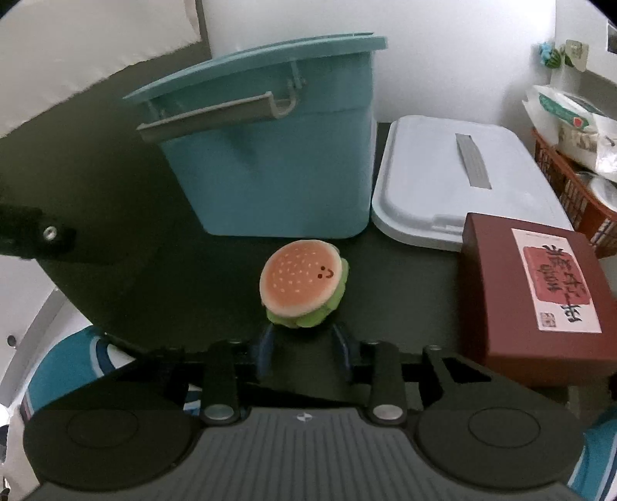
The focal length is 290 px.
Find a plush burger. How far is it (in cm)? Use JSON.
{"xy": [299, 283], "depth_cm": 15.8}
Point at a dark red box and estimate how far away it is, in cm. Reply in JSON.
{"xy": [540, 301], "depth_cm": 10.7}
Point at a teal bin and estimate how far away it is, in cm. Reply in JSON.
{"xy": [269, 162], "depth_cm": 17.3}
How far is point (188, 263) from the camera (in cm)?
23.1
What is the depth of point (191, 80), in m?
0.128
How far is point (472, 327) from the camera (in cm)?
12.8
